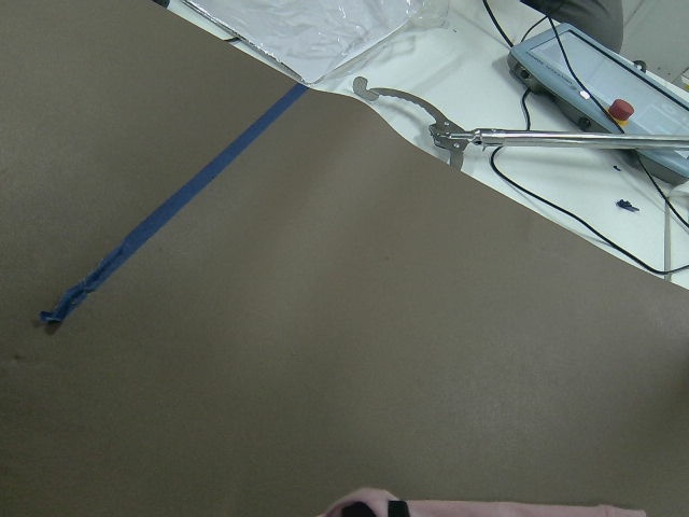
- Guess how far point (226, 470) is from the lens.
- 18.7 cm
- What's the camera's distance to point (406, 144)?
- 34.1 cm
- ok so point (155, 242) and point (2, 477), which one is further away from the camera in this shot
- Point (155, 242)
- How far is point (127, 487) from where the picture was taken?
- 17.3 cm
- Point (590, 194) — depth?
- 58.7 cm
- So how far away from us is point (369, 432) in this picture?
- 21.5 cm
